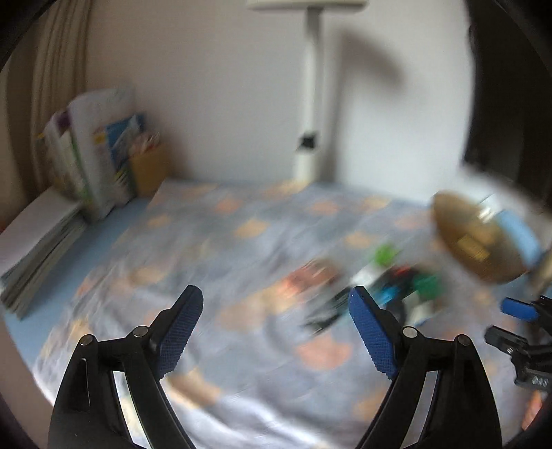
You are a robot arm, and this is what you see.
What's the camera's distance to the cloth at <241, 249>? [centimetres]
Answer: 31.2
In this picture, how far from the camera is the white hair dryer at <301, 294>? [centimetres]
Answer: not in view
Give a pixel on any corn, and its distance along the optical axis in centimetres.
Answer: no corn in view
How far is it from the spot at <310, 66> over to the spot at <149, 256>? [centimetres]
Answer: 40.2
